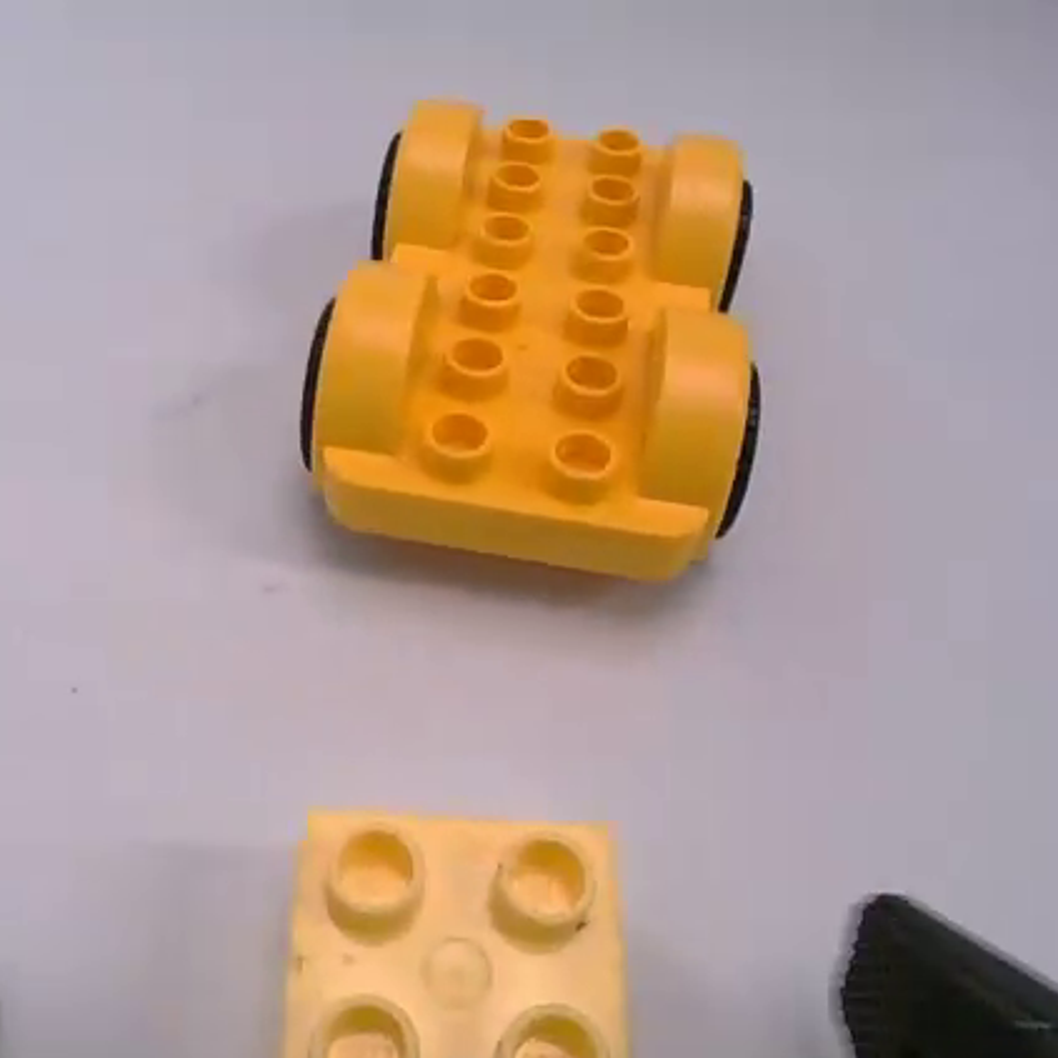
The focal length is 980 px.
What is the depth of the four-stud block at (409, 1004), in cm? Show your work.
Real size ≈ 3.1 cm
Edges: (283, 1004), (626, 1004)
Size in the image = 626 - 283 = 343 px
Distance from the camera = focal length × real size / size in the image = 980 × 3.1 / 343 = 8.9 cm
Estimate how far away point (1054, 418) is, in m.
0.173
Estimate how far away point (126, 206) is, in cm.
19.6
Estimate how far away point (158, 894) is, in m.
0.115
